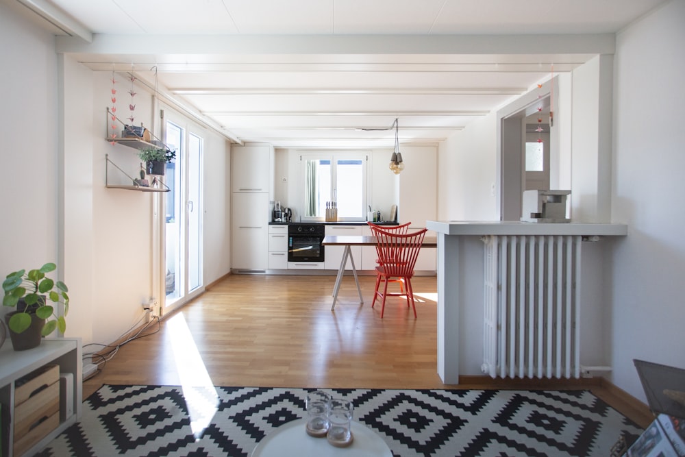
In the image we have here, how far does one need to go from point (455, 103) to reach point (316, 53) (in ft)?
6.71

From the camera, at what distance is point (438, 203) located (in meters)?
6.07

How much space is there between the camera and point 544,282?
220 cm

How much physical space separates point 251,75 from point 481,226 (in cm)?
227

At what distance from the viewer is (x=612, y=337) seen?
2.27 metres

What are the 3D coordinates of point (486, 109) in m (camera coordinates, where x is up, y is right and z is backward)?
(1.38, 1.67, -4.02)

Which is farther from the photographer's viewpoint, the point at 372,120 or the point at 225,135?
the point at 225,135

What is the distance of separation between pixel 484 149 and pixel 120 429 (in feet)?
14.1

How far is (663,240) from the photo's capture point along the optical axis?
1.90m

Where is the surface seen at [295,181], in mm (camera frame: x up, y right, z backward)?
(913, -907, -6656)

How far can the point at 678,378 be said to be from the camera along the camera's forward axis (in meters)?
1.44

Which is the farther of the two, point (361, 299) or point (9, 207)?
point (361, 299)

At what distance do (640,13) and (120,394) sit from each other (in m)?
3.89

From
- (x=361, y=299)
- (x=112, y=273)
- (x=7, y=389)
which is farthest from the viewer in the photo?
(x=361, y=299)

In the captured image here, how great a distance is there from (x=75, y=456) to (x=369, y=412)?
1448 millimetres

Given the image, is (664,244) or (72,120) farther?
(72,120)

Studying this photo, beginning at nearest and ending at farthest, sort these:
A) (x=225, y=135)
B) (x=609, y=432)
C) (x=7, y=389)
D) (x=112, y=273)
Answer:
(x=7, y=389) < (x=609, y=432) < (x=112, y=273) < (x=225, y=135)

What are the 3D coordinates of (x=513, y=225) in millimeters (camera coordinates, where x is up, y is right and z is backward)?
(17, 1072, -2160)

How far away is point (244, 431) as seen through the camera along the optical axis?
5.90ft

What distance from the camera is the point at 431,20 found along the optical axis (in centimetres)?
214

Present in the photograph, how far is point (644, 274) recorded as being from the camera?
2.03 metres

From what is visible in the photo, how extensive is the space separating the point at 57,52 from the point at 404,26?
7.45ft

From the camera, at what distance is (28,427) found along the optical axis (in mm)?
1601
